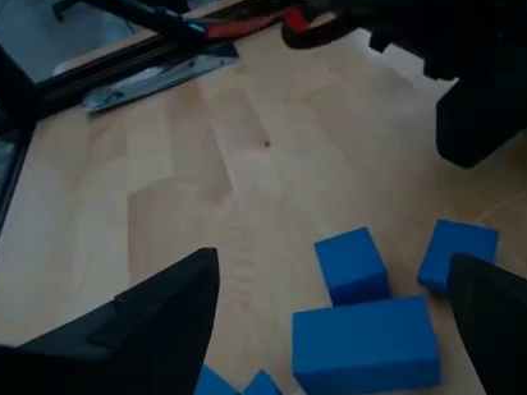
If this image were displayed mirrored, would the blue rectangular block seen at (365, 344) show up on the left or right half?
left
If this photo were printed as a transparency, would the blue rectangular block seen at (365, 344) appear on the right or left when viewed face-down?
left
